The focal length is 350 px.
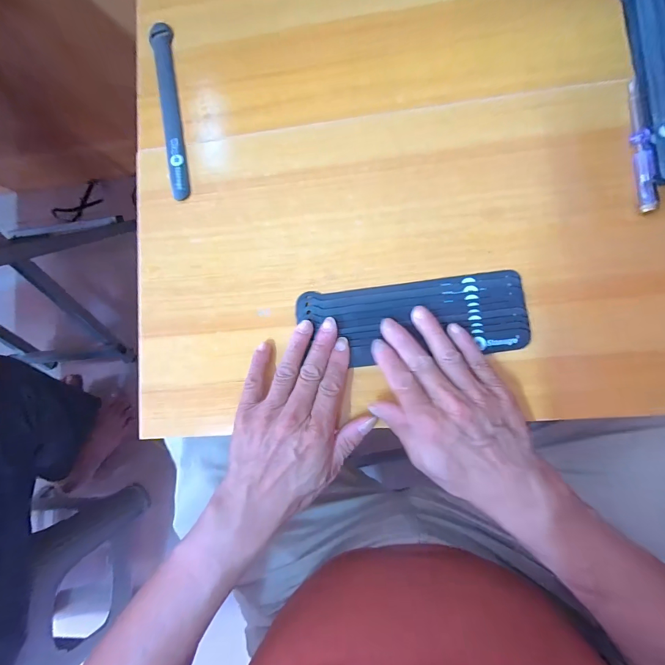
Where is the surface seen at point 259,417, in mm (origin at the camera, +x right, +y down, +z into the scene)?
(-62, 73, 295)

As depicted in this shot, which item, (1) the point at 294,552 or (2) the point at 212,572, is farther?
(1) the point at 294,552

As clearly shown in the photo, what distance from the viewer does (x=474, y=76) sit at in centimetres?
34.7

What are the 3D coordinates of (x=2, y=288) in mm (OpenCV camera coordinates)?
(-831, -111, 872)

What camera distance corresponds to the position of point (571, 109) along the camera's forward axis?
310 millimetres

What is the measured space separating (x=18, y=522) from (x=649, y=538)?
0.821 meters

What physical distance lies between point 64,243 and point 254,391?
3.091 ft

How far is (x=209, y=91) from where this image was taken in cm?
37.7

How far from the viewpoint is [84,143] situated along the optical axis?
964 millimetres

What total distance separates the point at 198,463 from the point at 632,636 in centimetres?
38.0

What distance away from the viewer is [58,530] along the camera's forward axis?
2.155ft

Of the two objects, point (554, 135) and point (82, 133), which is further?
point (82, 133)

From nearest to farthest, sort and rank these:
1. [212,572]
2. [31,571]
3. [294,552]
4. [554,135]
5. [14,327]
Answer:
[212,572], [554,135], [294,552], [31,571], [14,327]

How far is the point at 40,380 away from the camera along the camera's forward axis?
1.970 ft

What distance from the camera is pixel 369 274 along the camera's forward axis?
331mm

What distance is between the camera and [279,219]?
1.147 ft

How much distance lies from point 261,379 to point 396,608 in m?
0.209

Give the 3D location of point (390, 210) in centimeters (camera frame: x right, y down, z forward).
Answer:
(5.6, -11.8, 33.4)

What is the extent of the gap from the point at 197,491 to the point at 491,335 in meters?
0.333

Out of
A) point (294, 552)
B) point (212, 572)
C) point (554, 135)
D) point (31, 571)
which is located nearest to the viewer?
point (212, 572)

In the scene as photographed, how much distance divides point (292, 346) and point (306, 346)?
0.044 ft

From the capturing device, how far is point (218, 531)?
0.278 metres

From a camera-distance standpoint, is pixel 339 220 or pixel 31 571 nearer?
pixel 339 220
